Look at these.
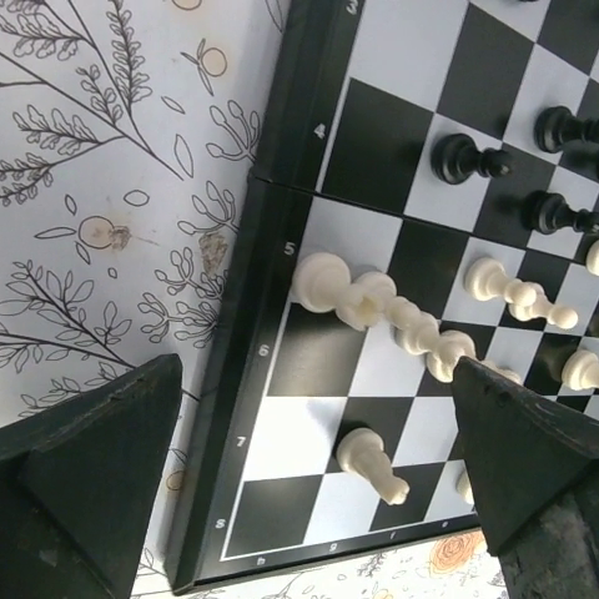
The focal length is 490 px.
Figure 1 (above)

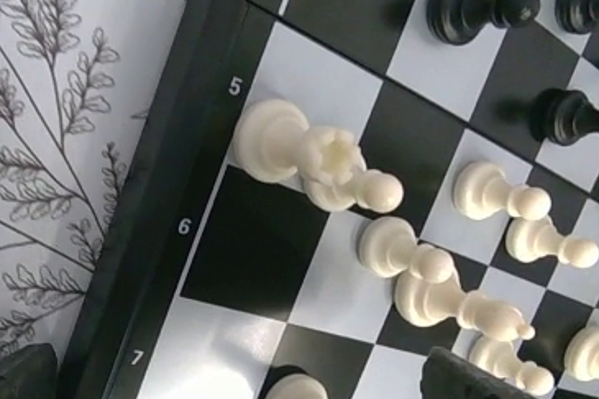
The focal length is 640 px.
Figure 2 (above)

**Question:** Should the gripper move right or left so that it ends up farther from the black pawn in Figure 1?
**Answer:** Left

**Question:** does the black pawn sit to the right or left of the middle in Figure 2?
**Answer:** Right

